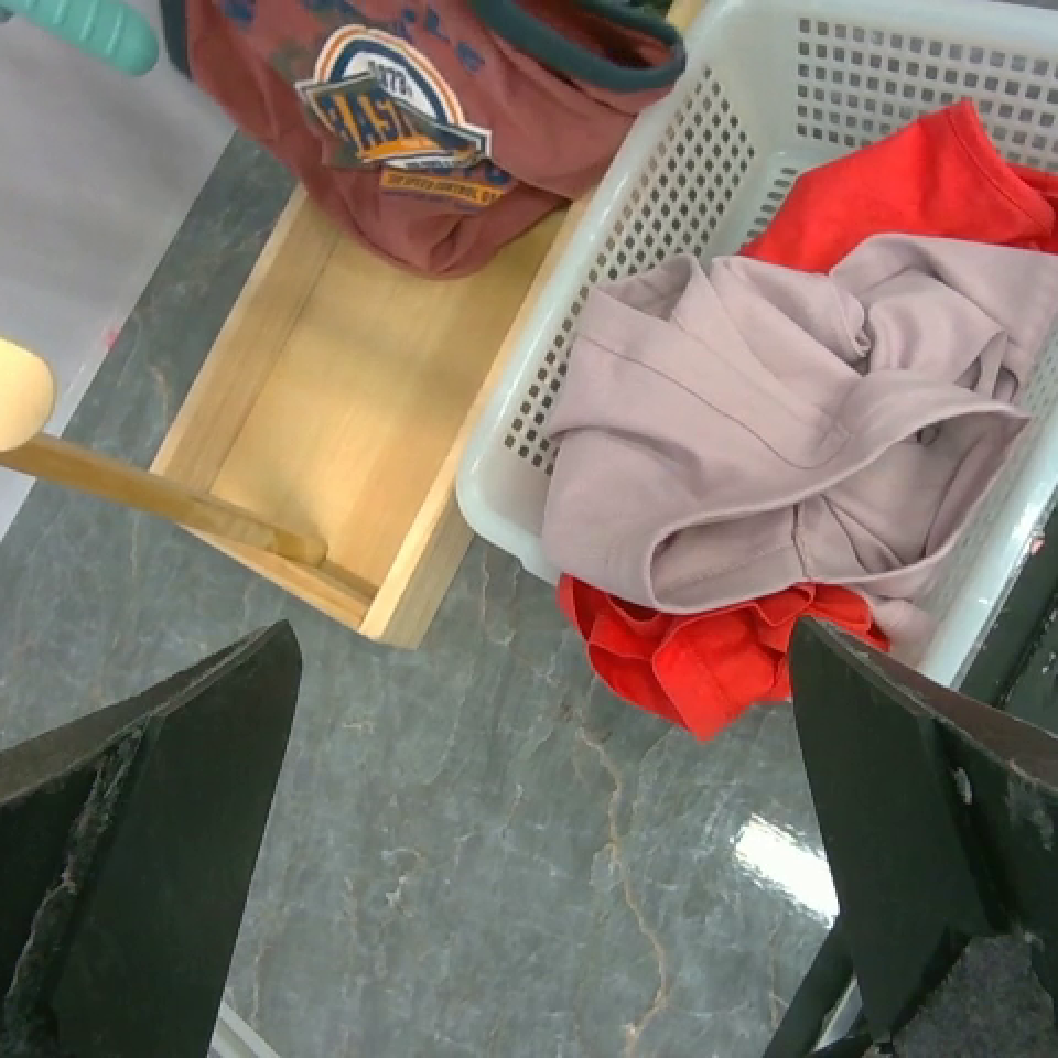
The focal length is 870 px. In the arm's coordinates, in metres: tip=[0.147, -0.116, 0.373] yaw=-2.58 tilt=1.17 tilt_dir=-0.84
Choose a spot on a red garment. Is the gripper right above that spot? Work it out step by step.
Red garment: pixel (697, 671)
Spot straight below the gripper: (755, 710)
Offset right in the image: about -0.022 m
Offset up in the image: about 0.016 m
Image right, in the arm's axes = (cos(yaw), sin(yaw)) = (cos(-2.58), sin(-2.58)) = (-0.846, -0.533)
Image up, in the arm's axes = (-sin(yaw), cos(yaw)) = (0.533, -0.846)
Move = offset right * image right + offset up * image up = -0.022 * (-0.846, -0.533) + 0.016 * (0.533, -0.846) = (0.027, -0.002) m
New position = tip + move = (0.147, -0.116) + (0.027, -0.002) = (0.174, -0.118) m
Length of the move = sqrt(0.027^2 + (-0.002)^2) = 0.027 m
Lined up (within 0.02 m)? 0.027 >= 0.02, so no
